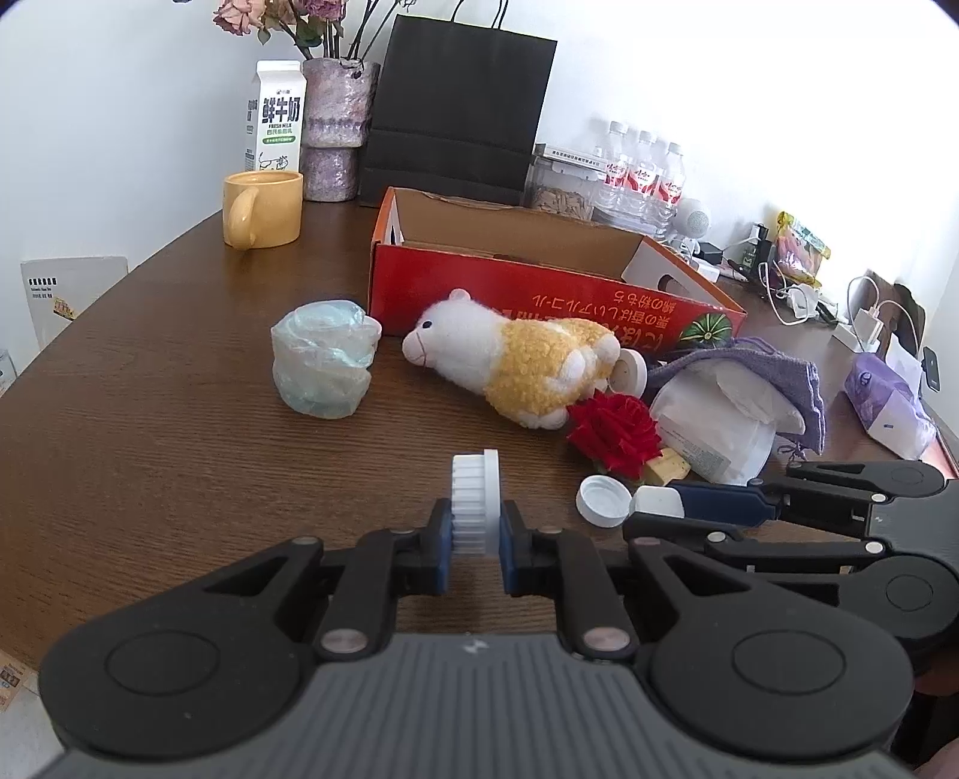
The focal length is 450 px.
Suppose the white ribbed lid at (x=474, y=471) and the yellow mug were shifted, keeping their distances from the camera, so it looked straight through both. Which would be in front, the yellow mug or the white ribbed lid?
the white ribbed lid
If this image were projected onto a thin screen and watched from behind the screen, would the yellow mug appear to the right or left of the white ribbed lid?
right
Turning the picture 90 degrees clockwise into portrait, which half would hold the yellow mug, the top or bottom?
top
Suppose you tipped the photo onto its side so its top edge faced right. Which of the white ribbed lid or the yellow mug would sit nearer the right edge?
the yellow mug
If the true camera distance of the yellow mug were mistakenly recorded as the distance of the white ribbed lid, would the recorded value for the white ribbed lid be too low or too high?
too high
